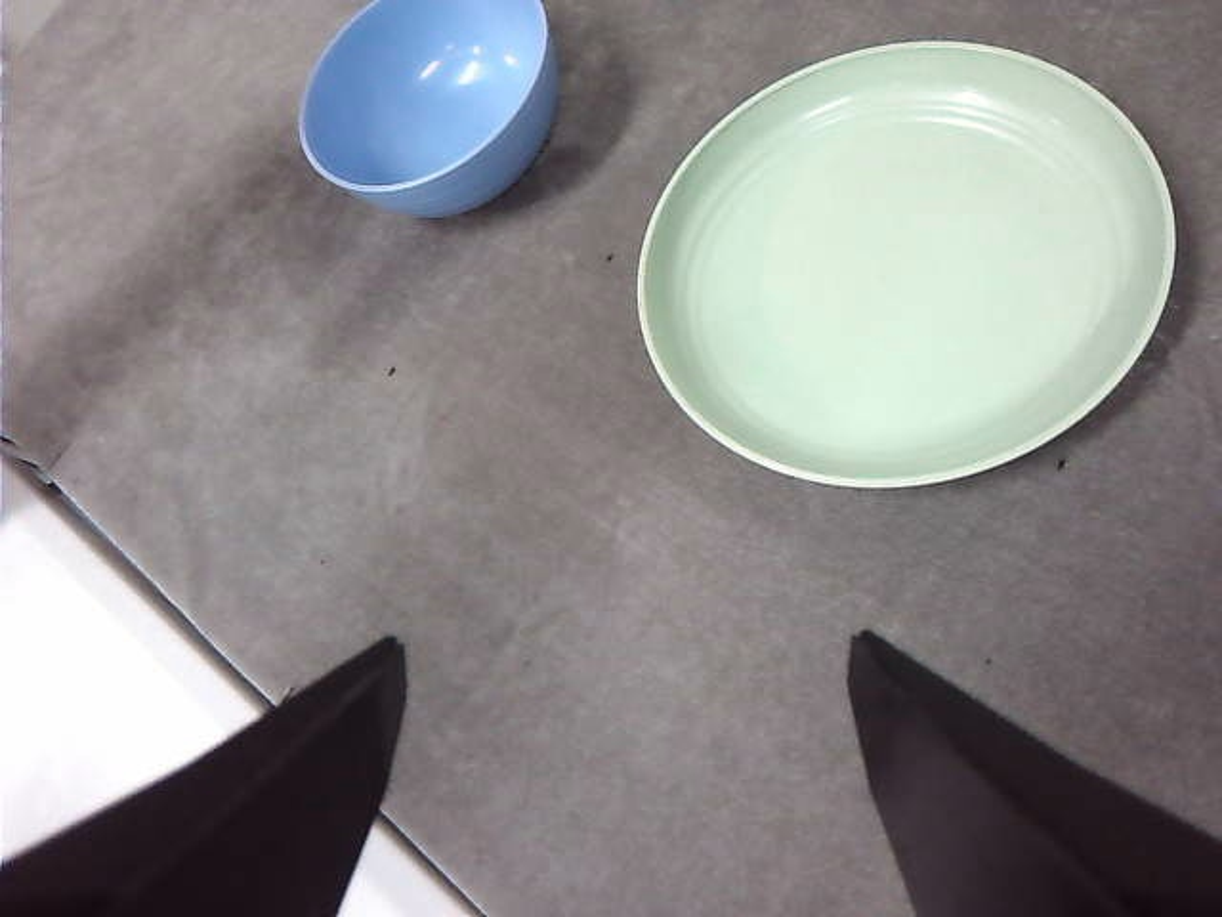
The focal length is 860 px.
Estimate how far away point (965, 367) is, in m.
0.335
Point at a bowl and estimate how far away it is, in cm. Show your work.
Position in the image: (434, 100)
Endpoints: (300, 108), (554, 108)
Size in the image = 554 - 300 = 254 px
True size ≈ 13.5 cm
Distance = focal length · true size / size in the image = 860 · 13.5 / 254 = 45.7 cm
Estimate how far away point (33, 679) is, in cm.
43.1
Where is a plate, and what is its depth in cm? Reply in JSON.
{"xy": [907, 258], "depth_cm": 36.1}
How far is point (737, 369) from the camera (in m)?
0.364
